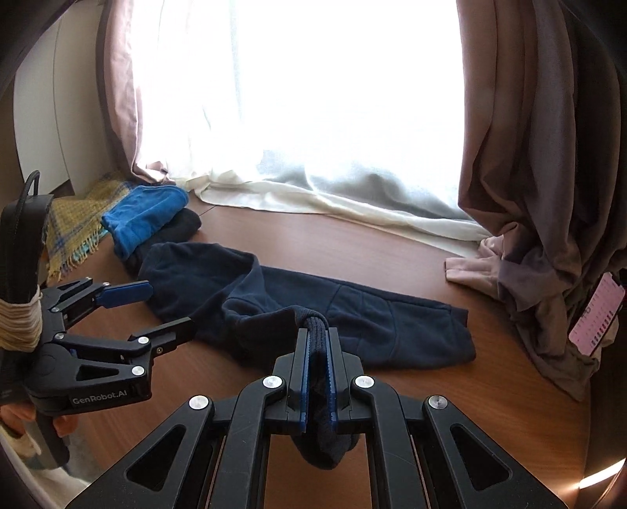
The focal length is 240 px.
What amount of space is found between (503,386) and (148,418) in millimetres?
450

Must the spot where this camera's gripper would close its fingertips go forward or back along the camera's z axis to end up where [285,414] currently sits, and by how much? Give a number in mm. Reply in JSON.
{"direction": "back", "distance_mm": 61}

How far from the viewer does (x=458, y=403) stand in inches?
8.38

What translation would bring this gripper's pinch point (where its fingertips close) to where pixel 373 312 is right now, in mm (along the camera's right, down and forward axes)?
(75, 23, 185)

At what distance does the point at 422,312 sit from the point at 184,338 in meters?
0.289

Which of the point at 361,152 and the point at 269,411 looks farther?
the point at 361,152

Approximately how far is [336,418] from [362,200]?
0.536 meters

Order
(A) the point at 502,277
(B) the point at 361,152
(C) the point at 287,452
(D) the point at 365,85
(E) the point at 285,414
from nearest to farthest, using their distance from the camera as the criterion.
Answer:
1. (E) the point at 285,414
2. (C) the point at 287,452
3. (A) the point at 502,277
4. (D) the point at 365,85
5. (B) the point at 361,152

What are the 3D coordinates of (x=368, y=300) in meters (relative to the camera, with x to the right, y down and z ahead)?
(0.073, 0.044, 0.332)

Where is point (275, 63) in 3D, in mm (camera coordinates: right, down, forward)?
(-96, -470, 397)

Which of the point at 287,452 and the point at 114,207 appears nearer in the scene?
the point at 287,452

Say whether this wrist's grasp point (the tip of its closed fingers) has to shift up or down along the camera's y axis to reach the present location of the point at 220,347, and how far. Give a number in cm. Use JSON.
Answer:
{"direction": "down", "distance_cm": 6.5}

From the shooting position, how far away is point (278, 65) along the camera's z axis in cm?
39.9

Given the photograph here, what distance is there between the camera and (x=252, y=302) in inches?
10.78

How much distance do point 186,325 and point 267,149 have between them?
605 mm

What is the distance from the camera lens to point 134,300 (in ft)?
0.550

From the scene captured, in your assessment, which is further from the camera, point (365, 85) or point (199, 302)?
point (365, 85)

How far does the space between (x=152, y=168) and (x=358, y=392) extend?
1021mm

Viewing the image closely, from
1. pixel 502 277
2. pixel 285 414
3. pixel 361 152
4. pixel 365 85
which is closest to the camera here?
pixel 285 414

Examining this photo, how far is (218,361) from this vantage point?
0.269m

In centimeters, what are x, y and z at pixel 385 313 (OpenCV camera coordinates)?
(9.2, 6.1, 31.3)

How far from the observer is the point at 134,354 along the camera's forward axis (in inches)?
3.84

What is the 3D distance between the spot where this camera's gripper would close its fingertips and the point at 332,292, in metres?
0.215

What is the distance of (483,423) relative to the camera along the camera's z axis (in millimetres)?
185

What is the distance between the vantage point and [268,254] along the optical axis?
430mm

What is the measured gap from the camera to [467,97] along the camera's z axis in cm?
21.0

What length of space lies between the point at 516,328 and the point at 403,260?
9.36 inches
